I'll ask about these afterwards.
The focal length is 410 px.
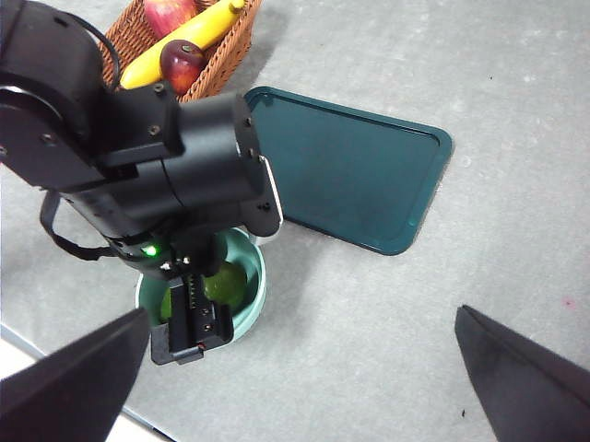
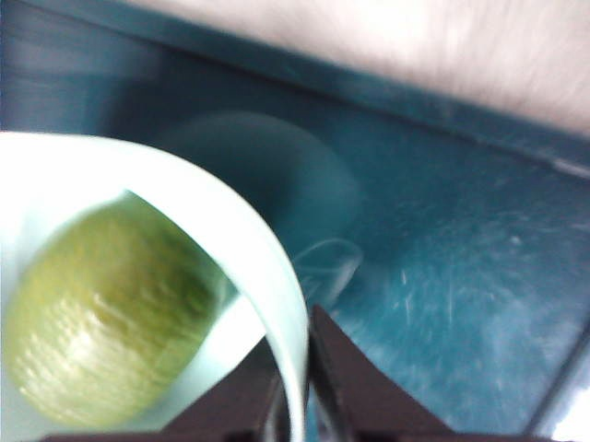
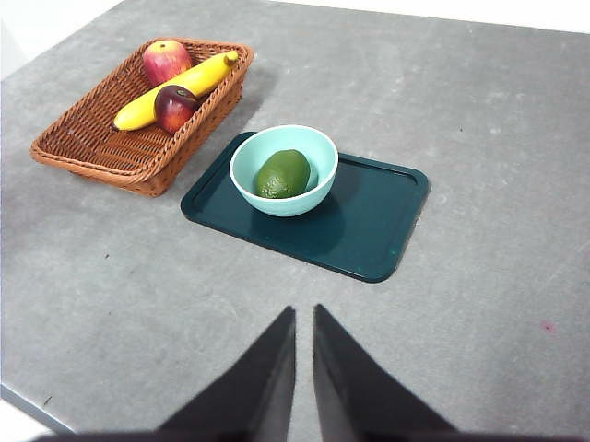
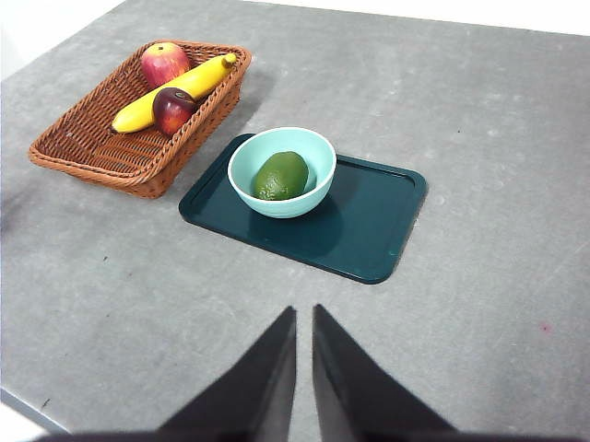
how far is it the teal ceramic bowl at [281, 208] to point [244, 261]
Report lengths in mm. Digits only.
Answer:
74
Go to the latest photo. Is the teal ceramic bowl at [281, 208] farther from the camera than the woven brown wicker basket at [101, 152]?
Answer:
no
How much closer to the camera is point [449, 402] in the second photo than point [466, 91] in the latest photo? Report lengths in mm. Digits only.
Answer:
438
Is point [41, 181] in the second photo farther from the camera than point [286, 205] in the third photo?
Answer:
no
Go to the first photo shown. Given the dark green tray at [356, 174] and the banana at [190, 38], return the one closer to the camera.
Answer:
dark green tray
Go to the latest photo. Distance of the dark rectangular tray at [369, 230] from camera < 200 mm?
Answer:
no
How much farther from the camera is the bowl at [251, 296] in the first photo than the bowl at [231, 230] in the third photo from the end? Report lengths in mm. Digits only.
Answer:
290
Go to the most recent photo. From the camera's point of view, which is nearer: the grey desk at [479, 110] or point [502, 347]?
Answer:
point [502, 347]
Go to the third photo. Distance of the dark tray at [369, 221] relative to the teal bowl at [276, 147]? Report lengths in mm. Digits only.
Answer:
137
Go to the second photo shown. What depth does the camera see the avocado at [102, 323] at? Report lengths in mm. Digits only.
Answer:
104
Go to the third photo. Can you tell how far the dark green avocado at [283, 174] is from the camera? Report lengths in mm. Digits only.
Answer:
452
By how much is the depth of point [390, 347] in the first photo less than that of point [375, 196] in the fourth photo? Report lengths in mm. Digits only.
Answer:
116
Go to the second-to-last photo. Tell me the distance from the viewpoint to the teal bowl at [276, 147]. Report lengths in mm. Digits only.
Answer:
486
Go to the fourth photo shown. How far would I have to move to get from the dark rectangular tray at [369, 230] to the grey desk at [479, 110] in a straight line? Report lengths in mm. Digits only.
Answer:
256
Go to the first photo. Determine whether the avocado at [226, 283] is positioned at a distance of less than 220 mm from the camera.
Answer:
no
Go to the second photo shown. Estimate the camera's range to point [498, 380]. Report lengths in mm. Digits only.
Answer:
151
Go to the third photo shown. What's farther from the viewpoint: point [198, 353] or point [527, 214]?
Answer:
point [527, 214]
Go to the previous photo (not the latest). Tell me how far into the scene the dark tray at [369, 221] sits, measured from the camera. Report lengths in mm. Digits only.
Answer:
461
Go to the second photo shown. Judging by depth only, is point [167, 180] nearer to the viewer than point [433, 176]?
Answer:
yes
